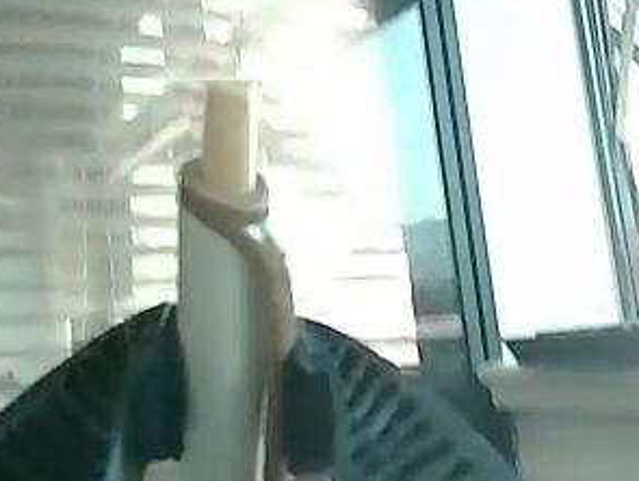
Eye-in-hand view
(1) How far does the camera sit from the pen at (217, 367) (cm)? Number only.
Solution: 11.7
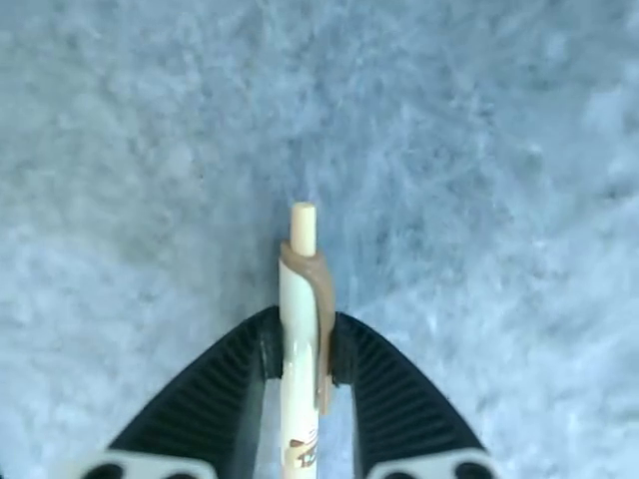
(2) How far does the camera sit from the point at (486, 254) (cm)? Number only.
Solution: 11.3
